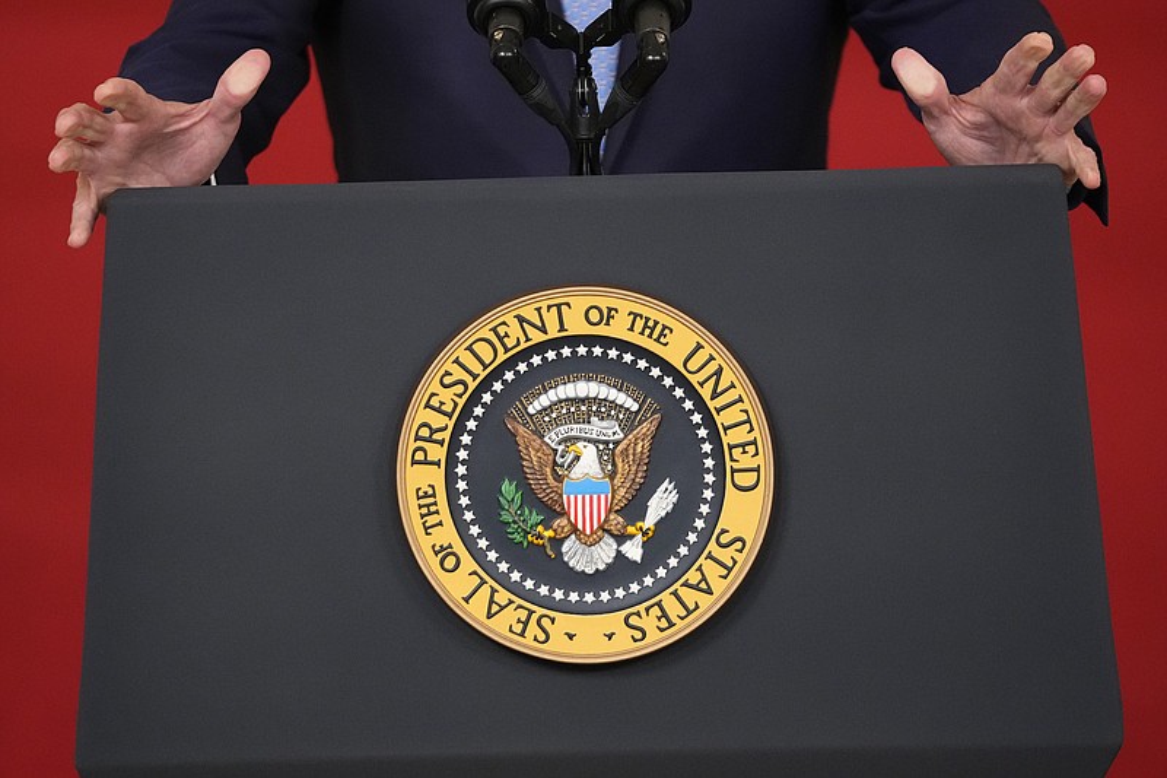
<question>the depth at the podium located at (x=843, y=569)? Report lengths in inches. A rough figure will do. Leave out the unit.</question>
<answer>83</answer>
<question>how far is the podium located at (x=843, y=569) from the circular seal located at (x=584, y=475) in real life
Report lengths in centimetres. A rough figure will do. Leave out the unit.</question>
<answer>24</answer>
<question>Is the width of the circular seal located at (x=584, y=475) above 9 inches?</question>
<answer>Yes</answer>
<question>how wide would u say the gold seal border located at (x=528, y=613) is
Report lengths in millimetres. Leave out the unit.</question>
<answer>318</answer>
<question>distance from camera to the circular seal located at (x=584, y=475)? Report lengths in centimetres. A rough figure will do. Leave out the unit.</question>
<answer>211</answer>
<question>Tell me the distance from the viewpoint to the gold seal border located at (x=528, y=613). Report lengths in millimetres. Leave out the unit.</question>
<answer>2090</answer>
